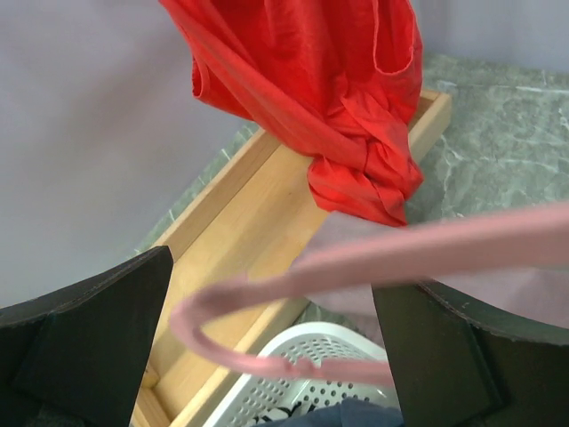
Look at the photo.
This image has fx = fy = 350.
lens-to-spot at column 275, row 132 distance (cm) = 44.9
camera depth of the spot at column 539, row 324 (cm) = 7.4
point-to-point distance the spot at column 539, row 324–the spot at column 423, row 162 (cm) = 45.0
the spot at column 477, row 315 distance to camera (cm) = 7.8
the spot at column 547, row 55 z-depth (cm) = 49.1
the spot at column 174, row 149 distance from lens (cm) = 60.3
direct distance the spot at column 547, row 55–the spot at column 174, row 149 (cm) = 58.6
depth to the spot at column 423, row 162 (cm) = 48.9
